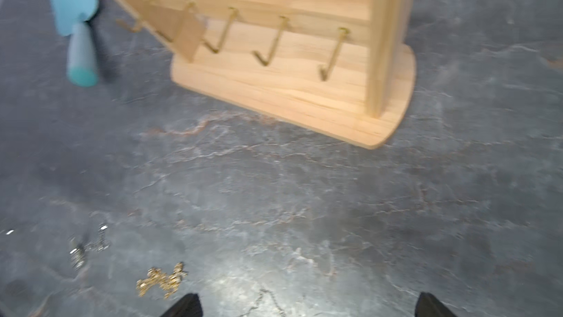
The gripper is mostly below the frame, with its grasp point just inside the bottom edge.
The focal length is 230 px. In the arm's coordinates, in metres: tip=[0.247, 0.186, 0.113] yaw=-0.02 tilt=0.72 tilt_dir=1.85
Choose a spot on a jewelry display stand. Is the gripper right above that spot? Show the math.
Jewelry display stand: pixel (302, 54)
Going straight down, the gripper lands at: (337, 270)
Gap right in the picture ~ -0.027 m
Gap up in the picture ~ 0.182 m
Picture right, in the arm's axes = (cos(yaw), sin(yaw)) = (cos(-0.02), sin(-0.02)) = (1.000, -0.020)
Picture up, in the arm's axes = (-sin(yaw), cos(yaw)) = (0.020, 1.000)
Move = gap right * picture right + gap up * picture up = -0.027 * (1.000, -0.020) + 0.182 * (0.020, 1.000) = (-0.023, 0.183) m
Goal = tip + move = (0.247, 0.186) + (-0.023, 0.183) = (0.224, 0.369) m
Distance to move = sqrt((-0.023)**2 + 0.183**2) = 0.184 m
Lined up (within 0.02 m)? 0.184 >= 0.02, so no
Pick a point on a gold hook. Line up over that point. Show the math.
Gold hook: pixel (325, 72)
Going straight down, the gripper lands at: (337, 270)
Gap right in the picture ~ -0.004 m
Gap up in the picture ~ 0.160 m
Picture right, in the arm's axes = (cos(yaw), sin(yaw)) = (cos(-0.02), sin(-0.02)) = (1.000, -0.020)
Picture up, in the arm's axes = (-sin(yaw), cos(yaw)) = (0.020, 1.000)
Move = gap right * picture right + gap up * picture up = -0.004 * (1.000, -0.020) + 0.160 * (0.020, 1.000) = (-0.001, 0.160) m
Goal = tip + move = (0.247, 0.186) + (-0.001, 0.160) = (0.246, 0.346) m
Distance to move = sqrt((-0.001)**2 + 0.160**2) = 0.160 m
Lined up to begin with (within 0.02 m)? 0.160 >= 0.02, so no
